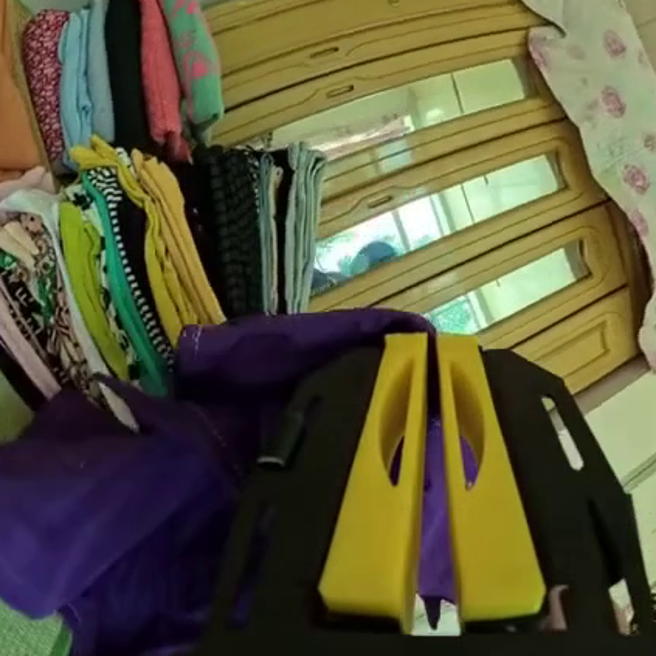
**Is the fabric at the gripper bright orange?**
No, it is purple.

**How far is point (357, 189) from where the picture was taken, in cm? Digits only.**
137

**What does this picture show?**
A black and yellow gripper is holding purple fabric beside stacks of folded, colorful clothes, with wooden-framed windows or doors and a floral curtain in the background.

**Tell me the distance from the viewpoint to the floral garment at (614, 120). In cm, please. Digits only.**
128

**Depth reading at point (255, 25), in cm? Digits only.**
121

